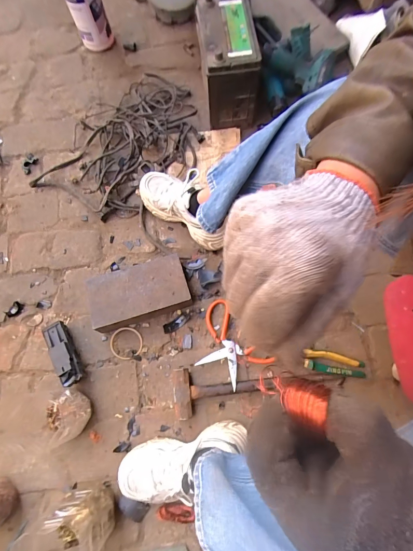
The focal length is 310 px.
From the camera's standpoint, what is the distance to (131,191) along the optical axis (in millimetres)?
786

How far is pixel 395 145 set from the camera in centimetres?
21.4

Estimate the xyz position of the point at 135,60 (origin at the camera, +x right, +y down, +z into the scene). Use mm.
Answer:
(-192, -580, 845)

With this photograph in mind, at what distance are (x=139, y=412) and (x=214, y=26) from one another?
2.793ft

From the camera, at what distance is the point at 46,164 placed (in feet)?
2.625

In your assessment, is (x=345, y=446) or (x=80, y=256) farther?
(x=80, y=256)

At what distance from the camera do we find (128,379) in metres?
0.687

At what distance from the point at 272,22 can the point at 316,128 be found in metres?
0.868

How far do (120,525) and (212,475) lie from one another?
331mm

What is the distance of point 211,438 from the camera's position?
0.599m

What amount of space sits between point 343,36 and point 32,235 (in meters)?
1.016

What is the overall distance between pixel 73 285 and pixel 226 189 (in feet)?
1.519

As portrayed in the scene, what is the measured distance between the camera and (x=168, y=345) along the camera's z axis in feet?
2.321

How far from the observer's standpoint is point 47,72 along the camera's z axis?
83.6 centimetres

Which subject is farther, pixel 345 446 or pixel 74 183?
pixel 74 183

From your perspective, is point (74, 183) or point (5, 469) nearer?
point (5, 469)

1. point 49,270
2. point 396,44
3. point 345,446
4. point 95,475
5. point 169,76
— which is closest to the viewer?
point 345,446

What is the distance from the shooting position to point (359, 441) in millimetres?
143

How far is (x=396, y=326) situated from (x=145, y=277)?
0.531 metres

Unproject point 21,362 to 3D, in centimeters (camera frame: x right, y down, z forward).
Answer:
(-41.1, 19.4, 69.6)

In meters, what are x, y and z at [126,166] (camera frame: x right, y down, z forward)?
(-0.200, -0.272, 0.785)

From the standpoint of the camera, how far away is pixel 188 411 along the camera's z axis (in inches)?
25.30

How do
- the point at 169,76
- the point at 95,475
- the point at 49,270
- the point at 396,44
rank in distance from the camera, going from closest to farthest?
the point at 396,44, the point at 95,475, the point at 49,270, the point at 169,76
